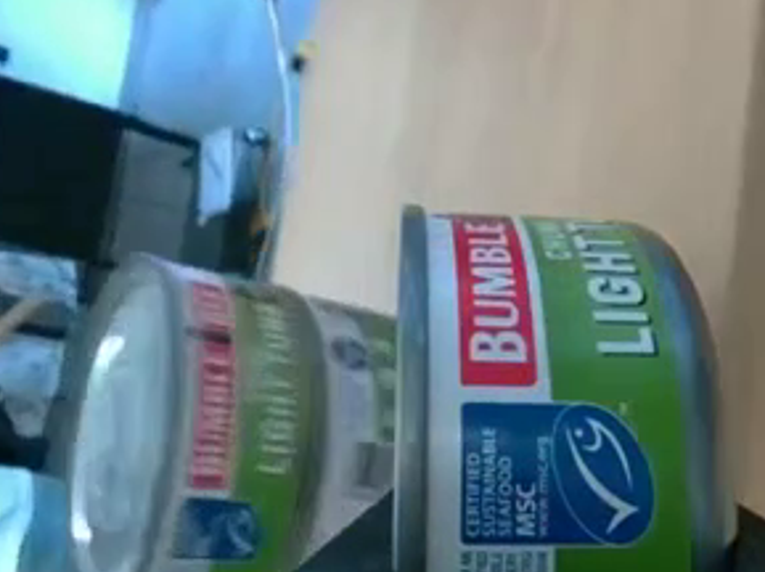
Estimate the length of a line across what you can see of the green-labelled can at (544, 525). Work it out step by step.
True span ≈ 3.3 cm
Endpoints: (398, 525), (723, 525)
Apparent span = 723 − 398 = 325 px
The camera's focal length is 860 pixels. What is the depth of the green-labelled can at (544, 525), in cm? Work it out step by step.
Depth = focal length × true span ÷ apparent span = 860 × 3.3 ÷ 325 = 8.7 cm
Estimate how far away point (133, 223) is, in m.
2.98
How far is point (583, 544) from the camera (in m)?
0.08
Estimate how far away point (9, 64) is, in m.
3.51
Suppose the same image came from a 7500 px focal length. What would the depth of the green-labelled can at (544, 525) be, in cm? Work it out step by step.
Depth = focal length × true span ÷ apparent span = 7500 × 3.3 ÷ 325 = 76.2 cm
